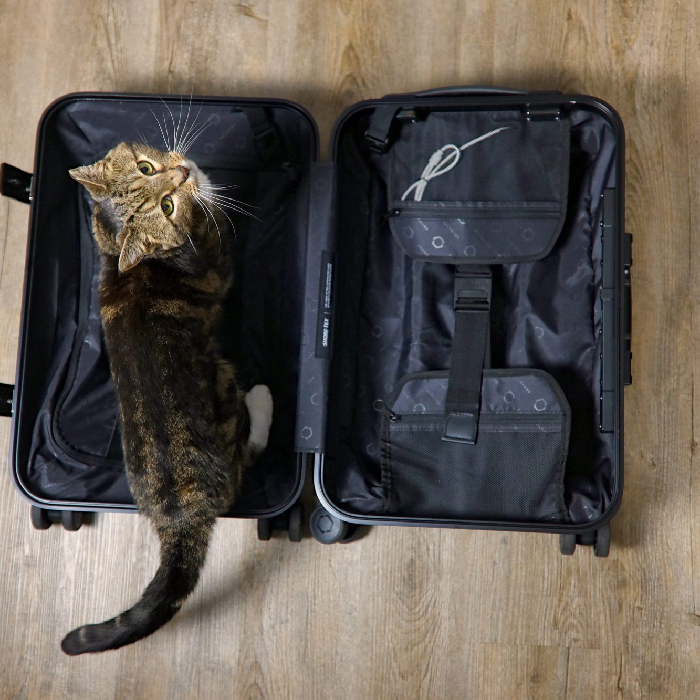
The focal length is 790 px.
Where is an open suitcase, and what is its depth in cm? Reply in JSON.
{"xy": [362, 308], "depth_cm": 106.5}
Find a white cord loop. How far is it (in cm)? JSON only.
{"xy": [442, 164], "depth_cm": 101.1}
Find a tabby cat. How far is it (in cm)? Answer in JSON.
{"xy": [167, 370], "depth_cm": 91.0}
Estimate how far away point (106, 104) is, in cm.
106.9
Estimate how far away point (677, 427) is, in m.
1.09
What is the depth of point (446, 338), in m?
1.05
